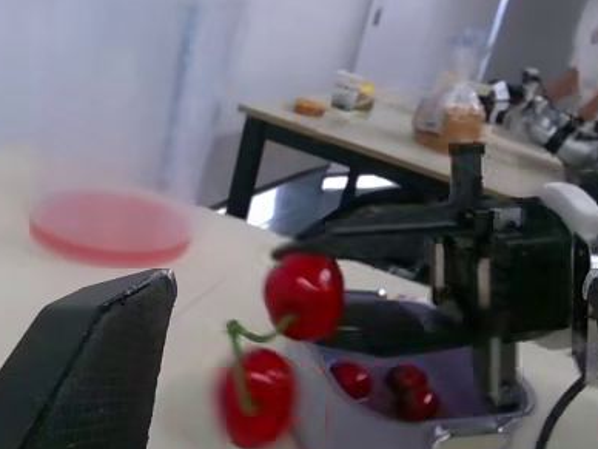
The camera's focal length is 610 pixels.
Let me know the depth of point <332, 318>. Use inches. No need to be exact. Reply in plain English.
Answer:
The distance from the camera to point <332, 318> is 10 inches.
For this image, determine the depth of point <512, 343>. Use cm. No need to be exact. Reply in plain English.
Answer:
Point <512, 343> is at a depth of 25 centimeters.
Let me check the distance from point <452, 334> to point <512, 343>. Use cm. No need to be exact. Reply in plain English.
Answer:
Going straight from point <452, 334> to point <512, 343> covers 3 centimeters.
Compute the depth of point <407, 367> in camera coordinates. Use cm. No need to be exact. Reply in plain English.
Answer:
Point <407, 367> appears at a camera distance of 44 centimeters.
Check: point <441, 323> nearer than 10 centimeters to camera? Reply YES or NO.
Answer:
NO.
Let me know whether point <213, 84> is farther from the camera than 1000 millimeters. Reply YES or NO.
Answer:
NO.
